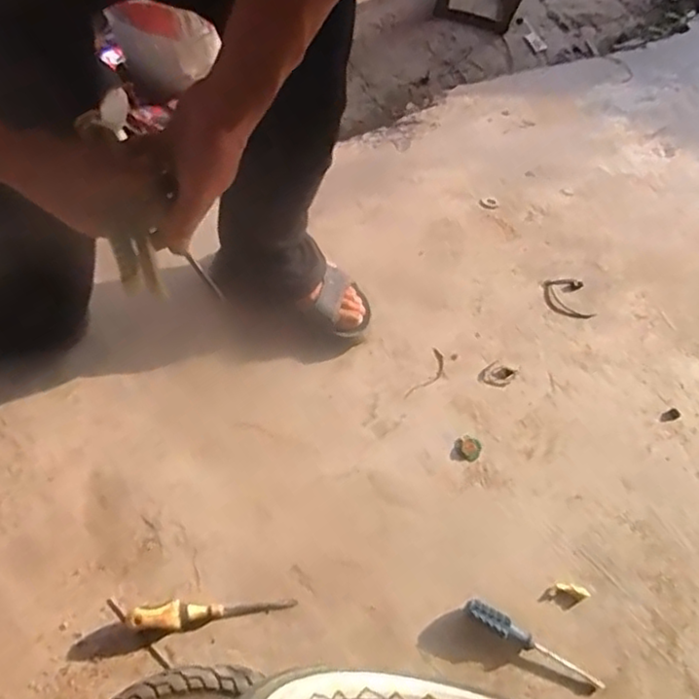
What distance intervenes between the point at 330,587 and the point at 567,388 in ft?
1.60

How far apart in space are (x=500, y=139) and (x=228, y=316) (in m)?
0.68

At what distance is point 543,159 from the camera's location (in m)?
1.30

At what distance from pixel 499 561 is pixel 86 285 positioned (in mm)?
754

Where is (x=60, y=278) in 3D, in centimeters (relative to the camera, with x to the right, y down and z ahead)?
(-46.4, -11.5, 104.1)

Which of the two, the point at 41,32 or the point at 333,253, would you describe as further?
the point at 333,253

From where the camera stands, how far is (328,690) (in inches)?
29.66

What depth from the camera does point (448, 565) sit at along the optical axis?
957 mm

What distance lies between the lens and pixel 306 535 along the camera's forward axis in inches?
37.37

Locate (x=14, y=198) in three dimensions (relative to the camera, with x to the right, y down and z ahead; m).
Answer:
(-0.537, -0.243, 1.025)

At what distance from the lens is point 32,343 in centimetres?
103.5

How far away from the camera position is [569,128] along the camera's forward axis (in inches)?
52.94

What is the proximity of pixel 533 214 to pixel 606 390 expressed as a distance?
0.36 meters

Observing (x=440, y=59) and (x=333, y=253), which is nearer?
(x=333, y=253)

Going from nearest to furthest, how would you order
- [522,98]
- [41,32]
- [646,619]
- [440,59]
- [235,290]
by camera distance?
1. [41,32]
2. [646,619]
3. [235,290]
4. [522,98]
5. [440,59]

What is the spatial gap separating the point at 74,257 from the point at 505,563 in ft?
2.63

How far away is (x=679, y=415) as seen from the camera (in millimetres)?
1078

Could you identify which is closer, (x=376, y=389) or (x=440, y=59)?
(x=376, y=389)

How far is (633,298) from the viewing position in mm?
1155

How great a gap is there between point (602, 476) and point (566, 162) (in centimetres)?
62.9

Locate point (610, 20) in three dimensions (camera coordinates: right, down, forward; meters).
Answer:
(0.764, -0.961, 1.856)

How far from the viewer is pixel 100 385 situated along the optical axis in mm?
1002

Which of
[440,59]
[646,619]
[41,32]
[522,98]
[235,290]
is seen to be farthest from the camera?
[440,59]
